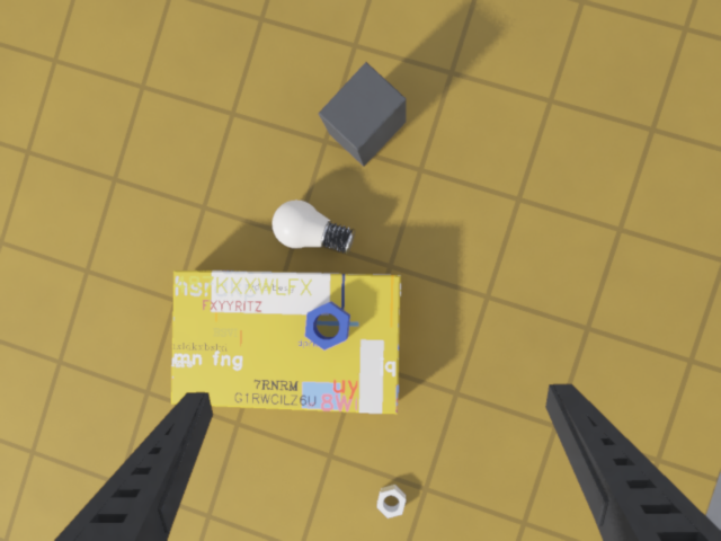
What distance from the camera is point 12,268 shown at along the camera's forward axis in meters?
0.294

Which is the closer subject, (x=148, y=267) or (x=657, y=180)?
(x=657, y=180)

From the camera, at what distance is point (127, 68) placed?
0.289 m

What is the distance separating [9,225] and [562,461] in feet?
1.052

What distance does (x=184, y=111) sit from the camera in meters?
0.286

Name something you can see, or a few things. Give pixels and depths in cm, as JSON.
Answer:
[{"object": "block", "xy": [364, 114], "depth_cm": 23.9}, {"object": "nut", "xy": [314, 331], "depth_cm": 24.6}, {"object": "bulb", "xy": [310, 228], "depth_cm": 25.9}, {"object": "box", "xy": [270, 347], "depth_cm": 25.7}]

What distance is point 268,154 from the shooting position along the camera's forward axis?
0.282m

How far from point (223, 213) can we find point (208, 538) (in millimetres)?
174

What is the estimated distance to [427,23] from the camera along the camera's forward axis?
0.275m

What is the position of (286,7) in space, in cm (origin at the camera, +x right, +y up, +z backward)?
(-3.9, 13.9, -28.1)

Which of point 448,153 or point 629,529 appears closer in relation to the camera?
point 629,529

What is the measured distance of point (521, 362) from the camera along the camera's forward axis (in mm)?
272

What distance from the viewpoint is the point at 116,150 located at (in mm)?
289

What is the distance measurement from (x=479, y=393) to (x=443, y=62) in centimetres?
17.1

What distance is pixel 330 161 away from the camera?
280mm

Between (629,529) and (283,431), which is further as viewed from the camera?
(283,431)

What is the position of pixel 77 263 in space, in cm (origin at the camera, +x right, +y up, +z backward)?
(-15.5, 0.4, -29.1)

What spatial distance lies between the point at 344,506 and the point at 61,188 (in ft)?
0.752
